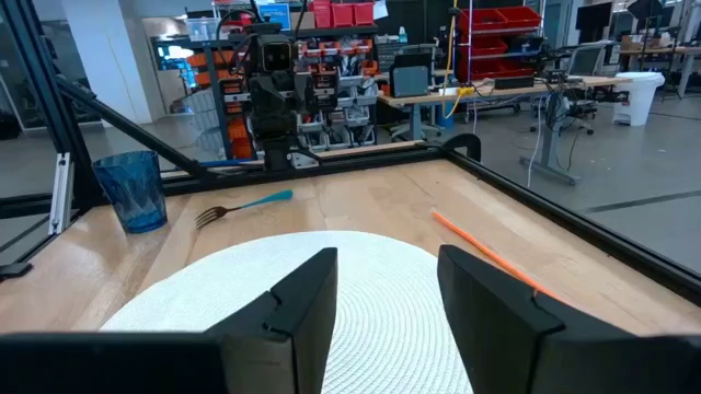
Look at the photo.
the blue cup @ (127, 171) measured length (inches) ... 5
